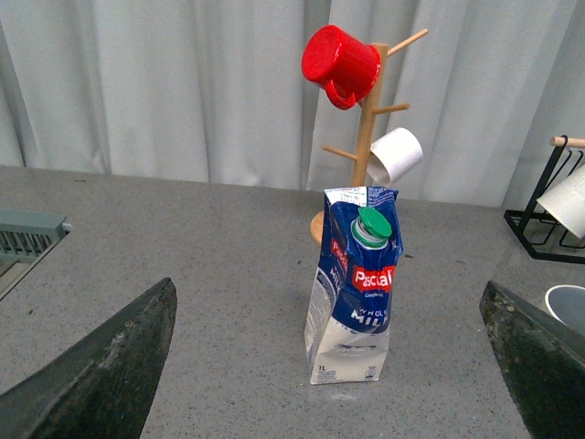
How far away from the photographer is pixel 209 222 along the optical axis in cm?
61.8

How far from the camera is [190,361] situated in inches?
15.52

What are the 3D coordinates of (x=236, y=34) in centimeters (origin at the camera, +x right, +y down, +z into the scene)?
(-9.1, -31.1, 59.1)

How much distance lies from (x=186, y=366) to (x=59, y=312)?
18.3cm

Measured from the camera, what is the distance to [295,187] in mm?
728

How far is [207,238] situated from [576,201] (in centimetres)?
54.3

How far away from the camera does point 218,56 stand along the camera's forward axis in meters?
0.616

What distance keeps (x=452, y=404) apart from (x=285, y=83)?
0.522m

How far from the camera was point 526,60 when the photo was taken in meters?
0.569

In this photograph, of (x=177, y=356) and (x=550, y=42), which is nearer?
(x=177, y=356)

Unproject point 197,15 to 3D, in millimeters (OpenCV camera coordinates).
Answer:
(-152, -340, 587)

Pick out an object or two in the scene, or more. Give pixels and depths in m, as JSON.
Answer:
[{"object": "red mug", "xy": [340, 67], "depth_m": 0.409}]

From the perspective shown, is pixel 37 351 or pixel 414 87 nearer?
pixel 37 351

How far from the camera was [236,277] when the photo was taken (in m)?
0.509

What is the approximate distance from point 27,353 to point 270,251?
0.321 meters

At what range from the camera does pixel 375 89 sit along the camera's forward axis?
1.531ft

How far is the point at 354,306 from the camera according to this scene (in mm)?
298

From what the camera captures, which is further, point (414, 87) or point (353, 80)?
point (414, 87)
